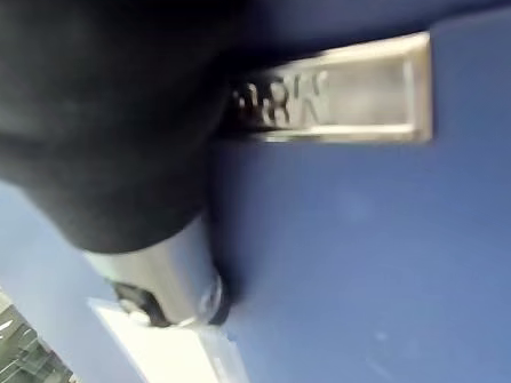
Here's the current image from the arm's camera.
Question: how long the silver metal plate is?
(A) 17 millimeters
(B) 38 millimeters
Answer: (B)

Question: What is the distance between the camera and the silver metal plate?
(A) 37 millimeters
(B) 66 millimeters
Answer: (B)

